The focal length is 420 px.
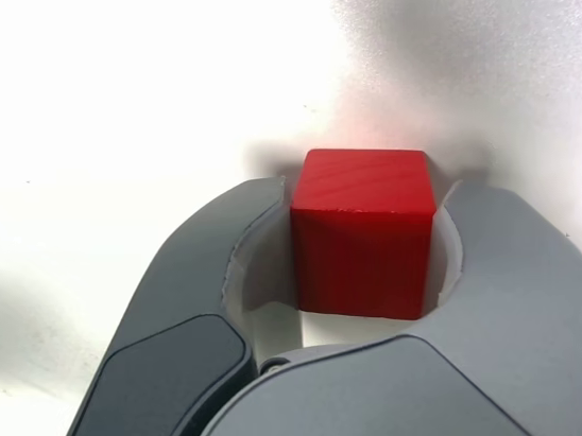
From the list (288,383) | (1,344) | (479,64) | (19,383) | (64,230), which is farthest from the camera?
(19,383)

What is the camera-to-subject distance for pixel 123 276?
8.12 inches

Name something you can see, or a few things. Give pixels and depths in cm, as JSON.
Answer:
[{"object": "red cube", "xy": [360, 230], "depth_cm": 11.2}]

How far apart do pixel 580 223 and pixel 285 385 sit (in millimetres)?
133

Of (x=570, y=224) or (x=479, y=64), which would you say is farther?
(x=570, y=224)

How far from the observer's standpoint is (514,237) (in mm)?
82

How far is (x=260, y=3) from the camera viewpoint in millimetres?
124

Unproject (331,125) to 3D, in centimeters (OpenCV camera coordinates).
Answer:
(1.4, -3.1, 14.1)

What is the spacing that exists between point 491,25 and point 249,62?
0.238ft

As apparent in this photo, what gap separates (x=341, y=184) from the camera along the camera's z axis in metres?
0.122

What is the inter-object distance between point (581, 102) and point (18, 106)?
199mm

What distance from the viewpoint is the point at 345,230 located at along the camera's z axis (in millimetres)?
113

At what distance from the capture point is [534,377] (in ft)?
0.182

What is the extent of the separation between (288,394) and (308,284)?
6.9cm

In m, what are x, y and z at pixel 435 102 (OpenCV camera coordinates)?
(0.045, -0.036, 0.130)

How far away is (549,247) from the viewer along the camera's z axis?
78 mm

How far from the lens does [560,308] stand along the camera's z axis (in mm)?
65

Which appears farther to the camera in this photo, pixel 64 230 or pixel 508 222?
pixel 64 230
